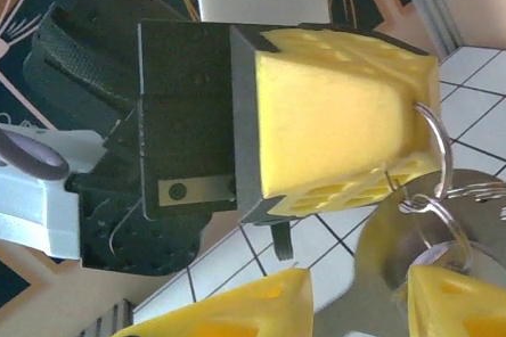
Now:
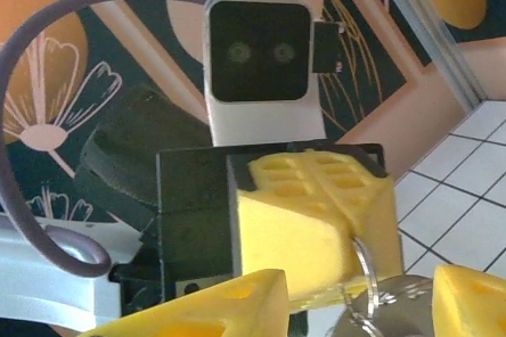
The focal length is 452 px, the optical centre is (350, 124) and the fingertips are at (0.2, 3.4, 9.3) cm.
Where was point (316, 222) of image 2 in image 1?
[366, 84]
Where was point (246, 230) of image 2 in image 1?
[268, 98]
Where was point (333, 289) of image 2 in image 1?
[377, 172]
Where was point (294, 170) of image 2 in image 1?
[317, 42]
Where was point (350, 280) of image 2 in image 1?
[408, 156]
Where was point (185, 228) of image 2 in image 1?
[172, 117]
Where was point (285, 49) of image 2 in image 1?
out of view
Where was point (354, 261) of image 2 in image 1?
[417, 130]
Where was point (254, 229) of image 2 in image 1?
[280, 95]
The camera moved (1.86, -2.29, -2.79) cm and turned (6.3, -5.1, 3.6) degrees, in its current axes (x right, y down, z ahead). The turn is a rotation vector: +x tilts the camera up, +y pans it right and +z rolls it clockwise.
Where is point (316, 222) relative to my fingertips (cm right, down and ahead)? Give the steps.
Same point in image 1: (366, 84)
Lens distortion: small
With the camera's turn undone = (366, 84) rotated by (-6.3, 5.1, -3.6) degrees = (405, 132)
Disparity in y = 132 - 222 = -90 px
Pixels from centre = 132 - 124 = 8 px
Depth = (focal length * move down - pixels from centre * move ahead) / disparity = (452 * (-2.29) - 8 * (-2.79)) / (-90) = (-1035.08 - (-22.32)) / (-90) = -1012.76 / (-90) = 11.3 cm
Right of the camera = (x - centre x) * depth / focal length = (316 - 350) * 11.3 / 452 = -0.9 cm
Down from the camera = (y - centre y) * depth / focal length = (222 - 124) * 11.3 / 452 = 2.5 cm
From the fingertips = (right, down, depth) - fingertips = (-0.9, 2.5, 11.3) - (0.2, 3.4, 9.3) = (-1.1, -0.9, 2.0) cm
Between the fingers? no
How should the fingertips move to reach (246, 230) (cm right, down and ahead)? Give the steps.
Same point in image 1: (268, 98)
Lens distortion: small
With the camera's turn undone = (268, 98) rotated by (-6.3, 5.1, -3.6) degrees = (309, 152)
Disparity in y = 152 - 230 = -78 px
Pixels from centre = 152 - 124 = 28 px
Depth = (focal length * move down - pixels from centre * move ahead) / disparity = (452 * (-2.29) - 28 * (-2.79)) / (-78) = (-1035.08 - (-78.12)) / (-78) = -956.96 / (-78) = 12.3 cm
Right of the camera = (x - centre x) * depth / focal length = (246 - 350) * 12.3 / 452 = -2.8 cm
Down from the camera = (y - centre y) * depth / focal length = (230 - 124) * 12.3 / 452 = 2.9 cm
From the fingertips = (right, down, depth) - fingertips = (-2.8, 2.9, 12.3) - (0.2, 3.4, 9.3) = (-3.0, -0.5, 3.0) cm
Between the fingers? no
